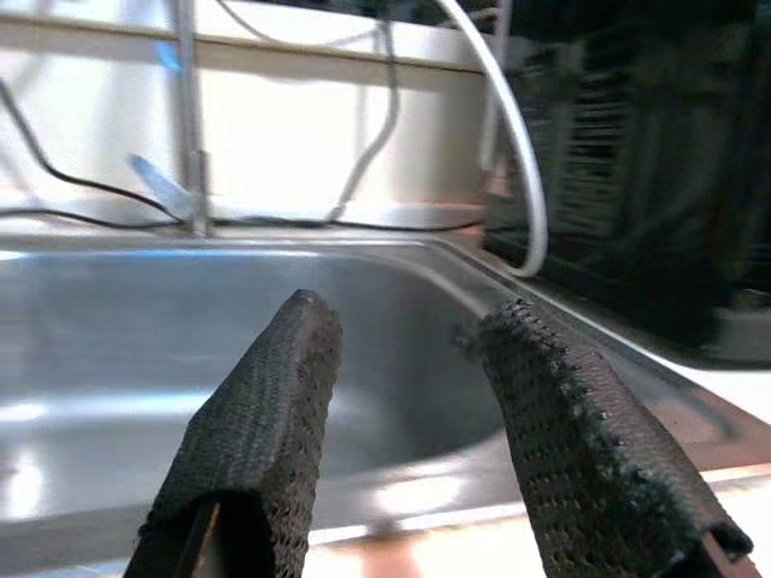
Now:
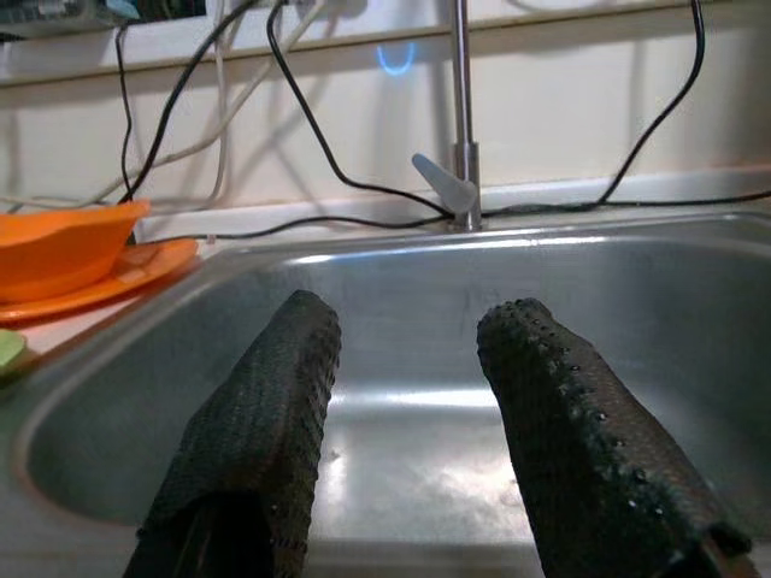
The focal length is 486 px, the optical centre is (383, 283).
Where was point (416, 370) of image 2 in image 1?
[131, 375]
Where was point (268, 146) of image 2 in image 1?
out of view
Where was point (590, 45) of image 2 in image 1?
[318, 80]
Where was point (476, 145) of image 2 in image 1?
[206, 154]
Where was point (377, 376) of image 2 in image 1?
[86, 382]
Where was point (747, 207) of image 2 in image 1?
[436, 235]
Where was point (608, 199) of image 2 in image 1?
[333, 218]
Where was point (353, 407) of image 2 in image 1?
[53, 417]
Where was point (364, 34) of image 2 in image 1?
[84, 22]
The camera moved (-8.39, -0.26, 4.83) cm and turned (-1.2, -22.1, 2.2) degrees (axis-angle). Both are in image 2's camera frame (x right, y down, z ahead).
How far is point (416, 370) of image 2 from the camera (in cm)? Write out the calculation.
In image 1: (131, 375)
Lens distortion: small
Without the rotation = (131, 375) rotated by (1.2, 22.1, -2.2) degrees = (341, 360)
Parallax in x = 341 - 416 = -75 px
Pixels from centre = 341 - 383 = -42 px
Depth = (focal length * move right - pixels from centre * move ahead) / parallax = (486 * (-8.39) - (-42) * 4.83) / (-75) = (-4077.54 - (-202.86)) / (-75) = -3874.68 / (-75) = 51.7 cm
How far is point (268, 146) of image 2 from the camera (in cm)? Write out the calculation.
In image 1: out of view, so can't triangulate
Estimated depth: about 57.1 cm
